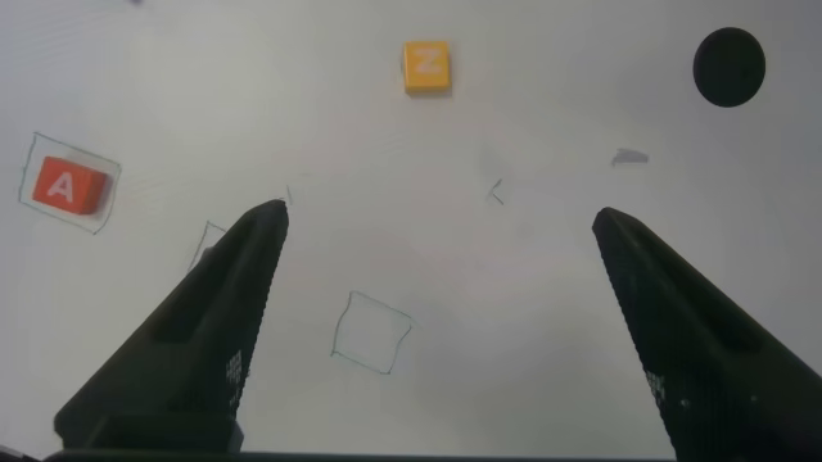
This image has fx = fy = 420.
What's the spatial distance between the block at (69, 185) and the square at (373, 326)?
Answer:
About 21.7 cm
Give your best guess for how wide the square at (373, 326) is.
Answer:
About 4.7 cm
What is the depth value of the block at (69, 185)?
Answer:
About 26.2 cm
